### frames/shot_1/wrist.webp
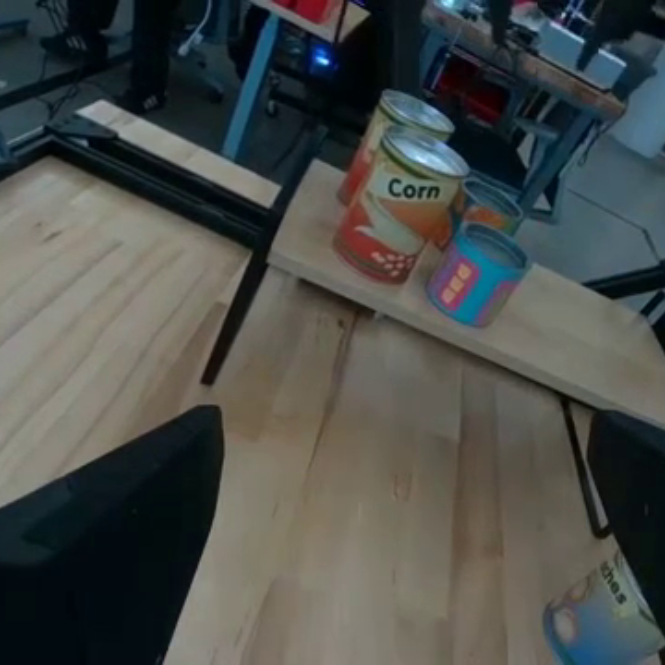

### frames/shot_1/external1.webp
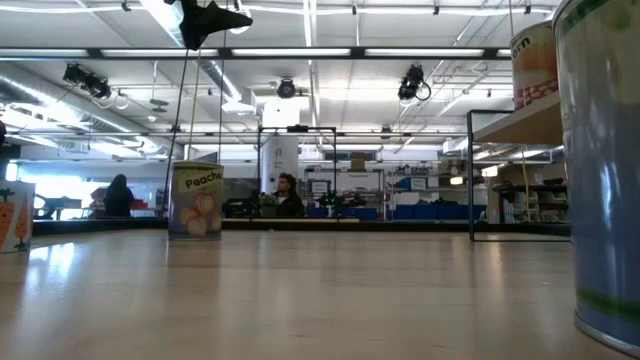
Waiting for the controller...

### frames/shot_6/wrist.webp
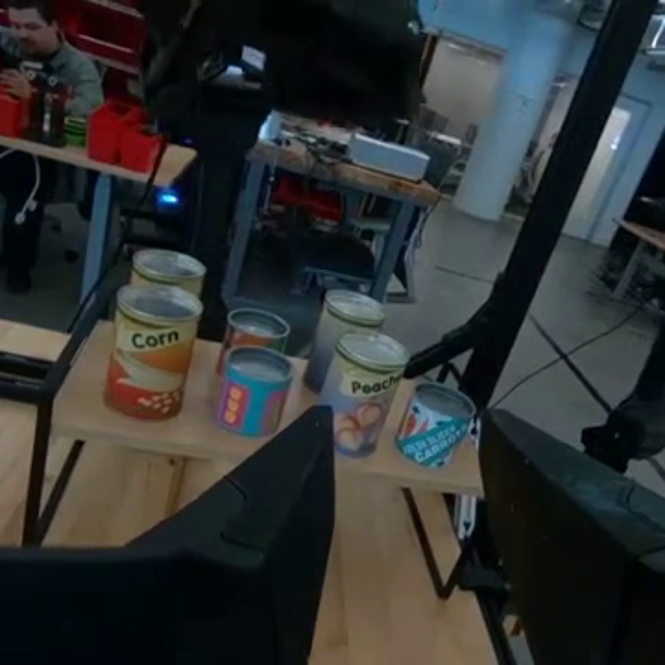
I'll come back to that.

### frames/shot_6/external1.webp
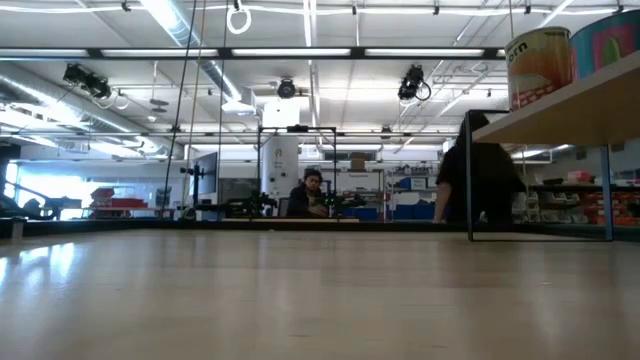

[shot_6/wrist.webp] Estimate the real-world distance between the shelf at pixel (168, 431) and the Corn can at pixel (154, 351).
Approximately 72 mm
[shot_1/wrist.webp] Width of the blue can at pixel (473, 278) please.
Approximately 58 mm
